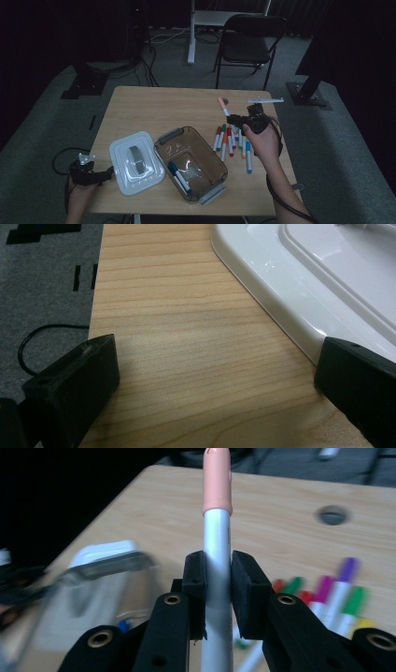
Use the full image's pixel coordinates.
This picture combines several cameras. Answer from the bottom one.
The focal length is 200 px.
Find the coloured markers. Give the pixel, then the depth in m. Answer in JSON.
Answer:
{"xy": [336, 592], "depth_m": 0.269}

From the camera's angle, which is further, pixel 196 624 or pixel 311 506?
pixel 311 506

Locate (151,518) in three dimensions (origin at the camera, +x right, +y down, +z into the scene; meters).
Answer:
(-0.114, -0.103, 0.507)

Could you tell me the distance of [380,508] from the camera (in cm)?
33.3

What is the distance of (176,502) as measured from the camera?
0.51m

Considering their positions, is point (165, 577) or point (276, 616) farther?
point (165, 577)

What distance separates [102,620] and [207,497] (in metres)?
0.34

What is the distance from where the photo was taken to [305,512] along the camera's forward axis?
375 mm

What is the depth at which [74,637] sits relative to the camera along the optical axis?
369 mm

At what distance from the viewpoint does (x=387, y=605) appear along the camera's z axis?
0.26 m

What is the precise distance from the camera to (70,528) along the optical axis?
28.35 inches

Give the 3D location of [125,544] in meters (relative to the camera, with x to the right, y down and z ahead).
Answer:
(-0.166, -0.035, 0.468)

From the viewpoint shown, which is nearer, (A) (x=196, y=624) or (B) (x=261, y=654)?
(A) (x=196, y=624)

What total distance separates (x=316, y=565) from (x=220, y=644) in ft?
0.94

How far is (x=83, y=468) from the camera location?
2.433 feet

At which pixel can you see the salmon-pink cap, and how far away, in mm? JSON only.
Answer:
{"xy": [217, 480], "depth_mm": 116}

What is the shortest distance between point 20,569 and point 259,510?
545 millimetres

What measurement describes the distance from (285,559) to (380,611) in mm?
134

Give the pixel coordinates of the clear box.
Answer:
(93,592)

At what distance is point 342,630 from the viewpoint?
0.798ft
